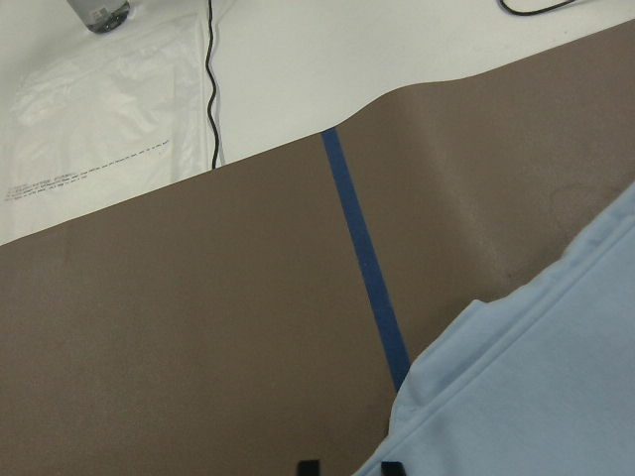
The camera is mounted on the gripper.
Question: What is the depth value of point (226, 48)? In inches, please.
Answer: ~22.0 inches

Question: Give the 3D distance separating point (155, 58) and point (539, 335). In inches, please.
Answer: ~22.0 inches

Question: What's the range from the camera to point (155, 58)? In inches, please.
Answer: ~23.1 inches

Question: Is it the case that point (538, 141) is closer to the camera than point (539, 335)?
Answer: no

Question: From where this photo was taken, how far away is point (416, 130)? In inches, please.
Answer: ~11.0 inches

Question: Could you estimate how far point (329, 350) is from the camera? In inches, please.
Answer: ~9.0 inches

